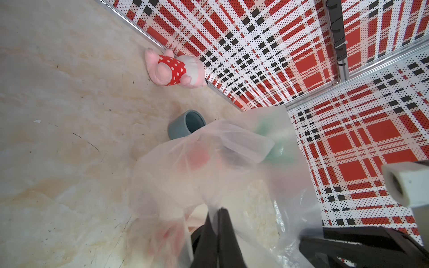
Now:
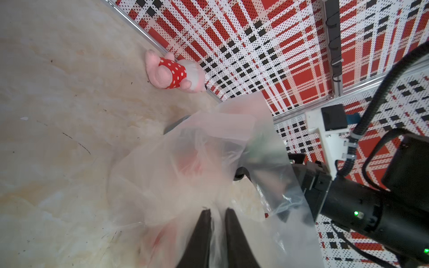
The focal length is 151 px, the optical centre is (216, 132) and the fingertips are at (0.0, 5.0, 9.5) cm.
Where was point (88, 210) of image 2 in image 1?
[101, 202]
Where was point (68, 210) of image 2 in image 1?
[82, 203]
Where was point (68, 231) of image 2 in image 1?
[84, 222]
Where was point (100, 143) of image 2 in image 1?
[107, 141]
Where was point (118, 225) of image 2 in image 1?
[129, 216]
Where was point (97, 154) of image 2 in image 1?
[106, 151]
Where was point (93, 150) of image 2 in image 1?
[101, 147]
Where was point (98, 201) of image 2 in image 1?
[109, 194]
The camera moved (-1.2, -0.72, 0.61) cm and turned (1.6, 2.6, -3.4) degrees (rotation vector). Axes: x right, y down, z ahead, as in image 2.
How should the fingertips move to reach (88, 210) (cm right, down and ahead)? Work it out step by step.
Same point in image 1: (101, 202)
Lens distortion: small
Without the rotation = (101, 202) rotated by (-1.6, -2.6, 3.4) degrees = (84, 202)
Disparity in y = 202 - 210 = -8 px, too small to triangulate
Estimated depth ≈ 22.7 cm
Right of the camera ≈ -19.3 cm
Down from the camera ≈ 11.0 cm
Offset = (right, down, depth) - fingertips = (-19.3, 11.0, 22.7) - (0.0, 5.0, 9.5) = (-19.3, 6.0, 13.2) cm
Between the fingers? no
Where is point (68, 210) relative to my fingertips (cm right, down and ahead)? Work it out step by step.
Same point in image 1: (82, 203)
Lens distortion: small
Without the rotation = (82, 203) rotated by (-1.6, -2.6, 3.4) degrees = (63, 203)
Disparity in y = 203 - 210 = -7 px, too small to triangulate
Estimated depth ≈ 21.1 cm
Right of the camera ≈ -20.8 cm
Down from the camera ≈ 10.3 cm
Offset = (right, down, depth) - fingertips = (-20.8, 10.3, 21.1) - (0.0, 5.0, 9.5) = (-20.8, 5.3, 11.6) cm
Between the fingers? no
